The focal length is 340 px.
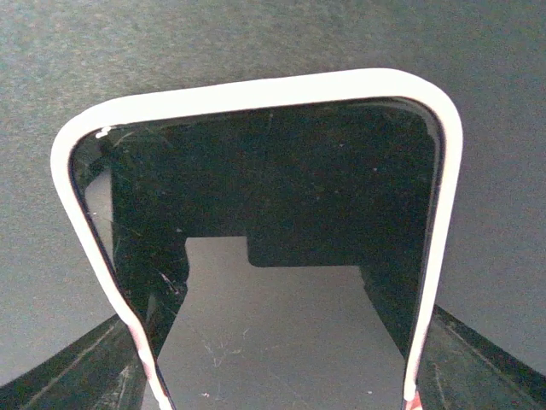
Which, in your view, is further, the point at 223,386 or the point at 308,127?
the point at 223,386

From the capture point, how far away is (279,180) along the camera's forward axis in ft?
0.23

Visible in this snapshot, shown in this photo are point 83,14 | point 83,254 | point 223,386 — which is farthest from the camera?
point 223,386

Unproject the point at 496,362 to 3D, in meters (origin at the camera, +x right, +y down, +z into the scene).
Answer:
(0.041, 0.029, 0.060)

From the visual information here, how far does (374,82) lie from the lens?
0.196 feet

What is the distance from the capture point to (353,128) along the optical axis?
2.51 inches

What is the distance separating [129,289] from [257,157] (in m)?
0.05

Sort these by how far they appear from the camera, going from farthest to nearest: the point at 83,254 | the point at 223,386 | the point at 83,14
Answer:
the point at 223,386 → the point at 83,254 → the point at 83,14

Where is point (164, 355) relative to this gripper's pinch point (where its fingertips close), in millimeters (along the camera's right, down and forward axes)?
(-36, 13, 8)

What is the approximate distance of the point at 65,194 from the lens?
0.238ft

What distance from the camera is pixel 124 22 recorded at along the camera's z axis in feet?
0.20

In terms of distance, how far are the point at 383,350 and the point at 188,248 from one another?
69 mm

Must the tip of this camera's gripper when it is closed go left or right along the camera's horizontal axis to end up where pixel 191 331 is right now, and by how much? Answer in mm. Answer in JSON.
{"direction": "left", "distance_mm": 26}

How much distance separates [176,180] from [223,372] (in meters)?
0.07

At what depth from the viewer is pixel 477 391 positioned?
63 millimetres

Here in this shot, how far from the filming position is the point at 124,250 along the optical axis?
80mm

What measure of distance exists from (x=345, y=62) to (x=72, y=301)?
0.325 feet

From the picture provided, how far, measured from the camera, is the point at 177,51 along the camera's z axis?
0.06 m

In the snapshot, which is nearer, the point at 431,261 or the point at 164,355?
the point at 431,261

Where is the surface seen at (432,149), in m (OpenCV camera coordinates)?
(0.033, -0.011, 0.066)

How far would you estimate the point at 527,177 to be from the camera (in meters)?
0.07

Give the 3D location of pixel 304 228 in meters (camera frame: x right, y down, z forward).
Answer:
(0.008, 0.005, 0.078)

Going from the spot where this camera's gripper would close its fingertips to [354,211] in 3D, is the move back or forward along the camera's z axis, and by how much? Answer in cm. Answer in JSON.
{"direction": "back", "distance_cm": 2.1}

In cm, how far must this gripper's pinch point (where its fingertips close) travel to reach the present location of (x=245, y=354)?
1.9

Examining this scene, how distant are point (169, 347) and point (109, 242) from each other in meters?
0.04

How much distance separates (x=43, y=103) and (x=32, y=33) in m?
0.01

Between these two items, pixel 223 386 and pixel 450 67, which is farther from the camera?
pixel 223 386
